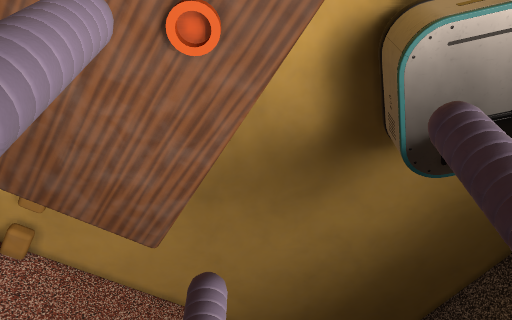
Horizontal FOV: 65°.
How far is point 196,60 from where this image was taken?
0.519m

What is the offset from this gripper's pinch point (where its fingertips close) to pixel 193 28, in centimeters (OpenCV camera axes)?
(-7.6, -16.2, 35.5)

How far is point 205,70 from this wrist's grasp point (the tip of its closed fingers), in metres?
0.408

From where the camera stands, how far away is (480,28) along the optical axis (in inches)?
38.63

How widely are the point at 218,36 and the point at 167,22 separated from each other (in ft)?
0.205

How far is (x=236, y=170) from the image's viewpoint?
1524 millimetres

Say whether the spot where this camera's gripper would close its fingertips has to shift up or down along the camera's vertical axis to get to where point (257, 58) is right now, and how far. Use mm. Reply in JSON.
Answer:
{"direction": "up", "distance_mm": 130}

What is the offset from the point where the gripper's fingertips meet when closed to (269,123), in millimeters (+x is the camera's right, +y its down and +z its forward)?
(49, -127, 1272)

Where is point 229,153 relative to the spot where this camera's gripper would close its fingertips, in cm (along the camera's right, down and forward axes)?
(-9.7, -2.2, 133.9)

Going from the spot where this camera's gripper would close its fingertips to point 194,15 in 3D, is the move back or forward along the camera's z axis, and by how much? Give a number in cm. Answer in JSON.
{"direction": "forward", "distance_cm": 34.7}

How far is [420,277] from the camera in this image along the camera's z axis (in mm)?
1886

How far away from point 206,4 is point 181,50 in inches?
2.51

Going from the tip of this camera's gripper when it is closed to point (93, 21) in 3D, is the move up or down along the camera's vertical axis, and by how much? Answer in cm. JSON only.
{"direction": "up", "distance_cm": 3.1}

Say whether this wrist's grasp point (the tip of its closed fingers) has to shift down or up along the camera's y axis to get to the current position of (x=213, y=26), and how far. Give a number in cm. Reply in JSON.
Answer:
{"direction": "up", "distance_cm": 15.9}

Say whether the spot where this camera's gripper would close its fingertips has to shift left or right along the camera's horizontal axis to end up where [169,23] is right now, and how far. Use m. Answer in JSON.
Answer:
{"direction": "left", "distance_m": 0.102}

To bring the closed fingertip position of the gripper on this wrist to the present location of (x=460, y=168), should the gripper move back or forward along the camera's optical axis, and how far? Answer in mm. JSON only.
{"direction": "back", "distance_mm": 32}

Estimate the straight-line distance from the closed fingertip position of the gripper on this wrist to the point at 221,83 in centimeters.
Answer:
41.2

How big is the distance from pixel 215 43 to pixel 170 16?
0.061m

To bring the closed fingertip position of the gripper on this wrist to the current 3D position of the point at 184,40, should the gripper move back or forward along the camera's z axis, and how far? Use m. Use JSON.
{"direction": "forward", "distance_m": 0.360}

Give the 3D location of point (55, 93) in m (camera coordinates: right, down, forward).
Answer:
(-0.039, -0.013, 0.077)
